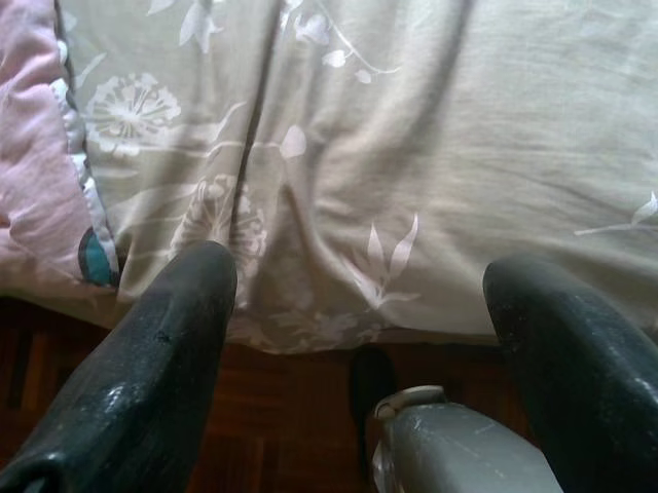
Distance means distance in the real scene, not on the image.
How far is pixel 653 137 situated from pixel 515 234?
0.325 ft

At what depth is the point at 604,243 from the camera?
23.5 centimetres

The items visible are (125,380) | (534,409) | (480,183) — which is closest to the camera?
(125,380)

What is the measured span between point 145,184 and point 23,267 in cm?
8.3

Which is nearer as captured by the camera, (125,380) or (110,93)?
(125,380)

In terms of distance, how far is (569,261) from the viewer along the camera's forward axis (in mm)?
238

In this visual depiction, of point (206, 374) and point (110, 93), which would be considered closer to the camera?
point (206, 374)

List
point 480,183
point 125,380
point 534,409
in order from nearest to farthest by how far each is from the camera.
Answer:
point 125,380 < point 534,409 < point 480,183

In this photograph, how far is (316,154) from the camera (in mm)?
244

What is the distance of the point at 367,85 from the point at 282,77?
5.2 centimetres

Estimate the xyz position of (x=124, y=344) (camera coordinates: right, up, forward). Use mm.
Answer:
(-30, -14, 61)

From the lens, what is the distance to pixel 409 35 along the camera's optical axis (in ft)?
0.827

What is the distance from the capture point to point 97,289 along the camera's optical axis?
25.1 centimetres

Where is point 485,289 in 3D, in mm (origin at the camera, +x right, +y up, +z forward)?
(39, -10, 103)

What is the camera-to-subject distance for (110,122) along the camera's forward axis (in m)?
0.253

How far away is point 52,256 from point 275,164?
0.138 m

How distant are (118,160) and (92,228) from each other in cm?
4.4

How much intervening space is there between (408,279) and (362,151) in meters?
0.081

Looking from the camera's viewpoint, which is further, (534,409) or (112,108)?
(112,108)

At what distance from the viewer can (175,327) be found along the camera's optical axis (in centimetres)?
6.5

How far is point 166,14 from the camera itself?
0.261m

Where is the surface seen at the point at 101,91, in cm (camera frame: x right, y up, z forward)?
(-14.2, 9.7, 25.6)

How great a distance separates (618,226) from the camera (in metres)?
0.234
